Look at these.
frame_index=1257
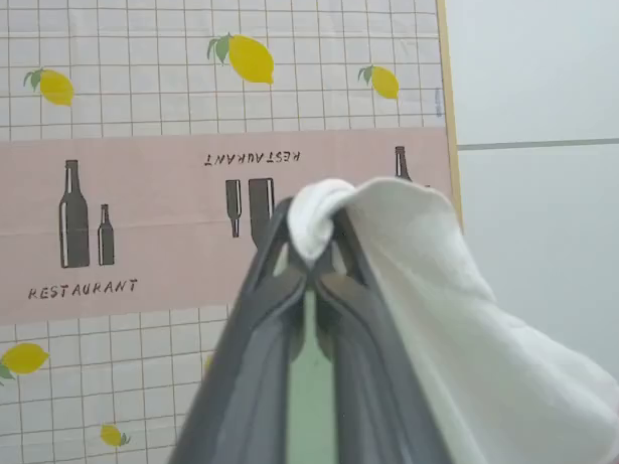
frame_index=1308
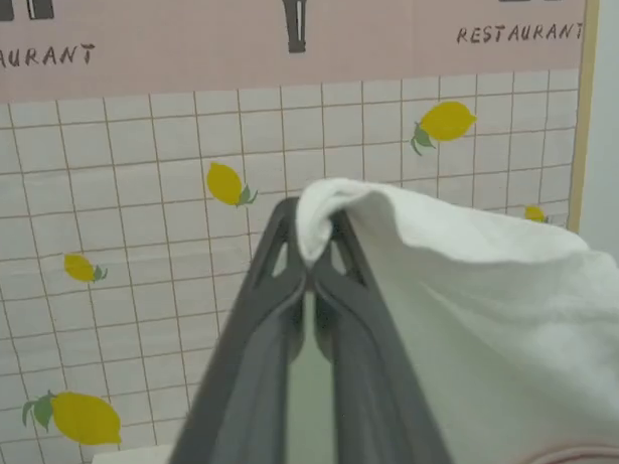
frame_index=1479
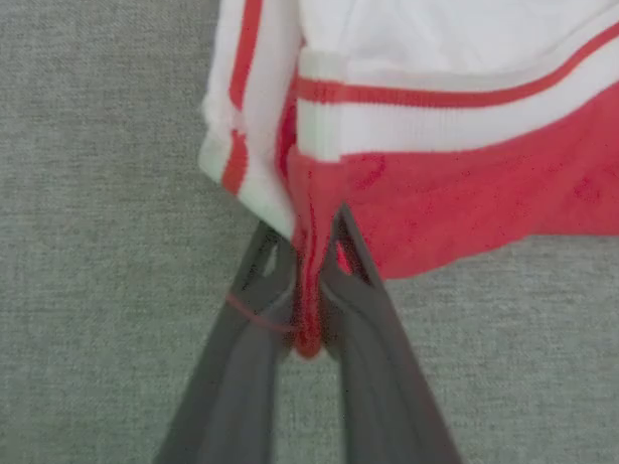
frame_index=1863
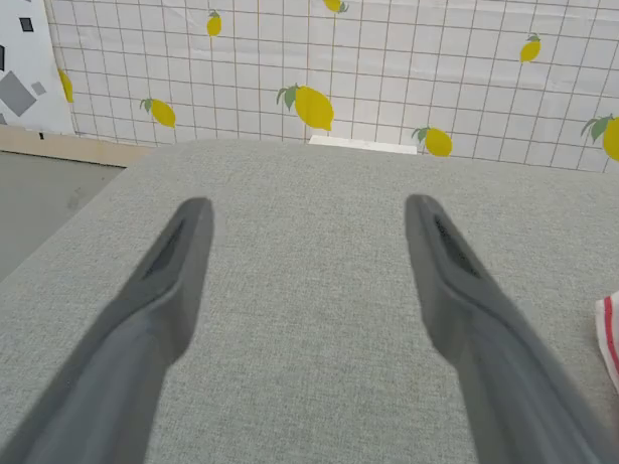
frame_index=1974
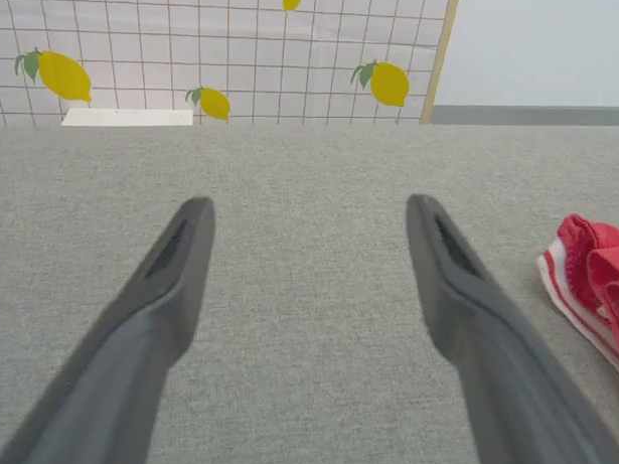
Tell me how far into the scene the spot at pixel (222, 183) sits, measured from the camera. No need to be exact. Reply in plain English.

The spot at pixel (222, 183) is at a depth of 0.31 m.

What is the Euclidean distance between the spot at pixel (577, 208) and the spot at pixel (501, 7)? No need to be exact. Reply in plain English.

From the spot at pixel (577, 208) to the spot at pixel (501, 7) it is 0.83 m.

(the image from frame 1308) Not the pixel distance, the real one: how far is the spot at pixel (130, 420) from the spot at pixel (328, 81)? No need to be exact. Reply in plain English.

Straight-line distance, the spot at pixel (130, 420) to the spot at pixel (328, 81): 0.47 m.

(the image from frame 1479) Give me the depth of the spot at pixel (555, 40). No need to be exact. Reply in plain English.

By my estimate, the spot at pixel (555, 40) is 0.14 m from the camera.

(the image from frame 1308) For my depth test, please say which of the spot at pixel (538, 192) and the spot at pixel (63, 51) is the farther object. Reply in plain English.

Between the spot at pixel (63, 51) and the spot at pixel (538, 192), the one that lies farther from the camera is the spot at pixel (538, 192).

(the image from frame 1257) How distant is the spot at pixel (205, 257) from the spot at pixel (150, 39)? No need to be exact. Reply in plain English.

The Euclidean distance from the spot at pixel (150, 39) to the spot at pixel (205, 257) measures 0.37 m.

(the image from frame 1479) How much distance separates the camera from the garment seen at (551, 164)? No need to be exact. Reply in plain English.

The garment seen at (551, 164) has a depth from the camera of 0.13 m.

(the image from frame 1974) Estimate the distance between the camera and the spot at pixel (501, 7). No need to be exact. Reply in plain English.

Along the camera's viewing axis, the spot at pixel (501, 7) is 0.99 m out.

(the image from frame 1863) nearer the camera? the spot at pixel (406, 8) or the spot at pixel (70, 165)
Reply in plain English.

Checking the spot at pixel (406, 8) against the spot at pixel (70, 165), the one with less depth is the spot at pixel (406, 8).

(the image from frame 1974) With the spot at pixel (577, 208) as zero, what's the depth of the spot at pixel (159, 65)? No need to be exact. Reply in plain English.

From the camera, the spot at pixel (159, 65) is more distant than the spot at pixel (577, 208) by 0.44 m.

